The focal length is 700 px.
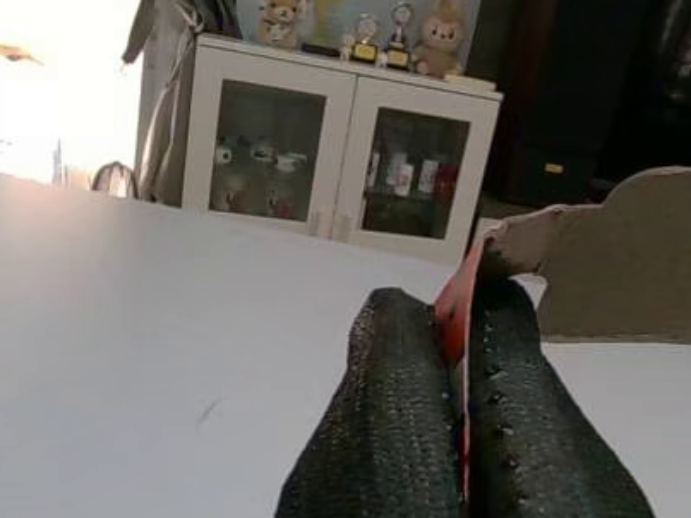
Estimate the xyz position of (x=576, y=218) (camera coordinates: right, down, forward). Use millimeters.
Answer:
(32, -5, 93)

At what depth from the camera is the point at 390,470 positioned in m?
0.061

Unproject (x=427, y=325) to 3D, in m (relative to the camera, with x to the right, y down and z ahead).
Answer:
(0.011, 0.009, 0.094)

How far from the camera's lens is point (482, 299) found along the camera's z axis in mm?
98

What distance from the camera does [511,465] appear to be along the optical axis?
0.205 feet

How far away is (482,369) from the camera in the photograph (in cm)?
7.9

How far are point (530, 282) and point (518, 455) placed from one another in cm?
4.7

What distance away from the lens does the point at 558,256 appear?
0.325 ft

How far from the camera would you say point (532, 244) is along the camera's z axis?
0.317 ft

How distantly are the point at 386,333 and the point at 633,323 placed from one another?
5.0 centimetres

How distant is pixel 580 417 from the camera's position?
0.231 ft

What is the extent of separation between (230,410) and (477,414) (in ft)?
1.327

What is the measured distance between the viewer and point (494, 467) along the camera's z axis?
0.209 ft

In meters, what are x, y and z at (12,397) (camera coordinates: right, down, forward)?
(-0.203, 0.085, 0.434)

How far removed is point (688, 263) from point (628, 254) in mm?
10

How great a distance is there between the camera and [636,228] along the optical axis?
9.5 cm
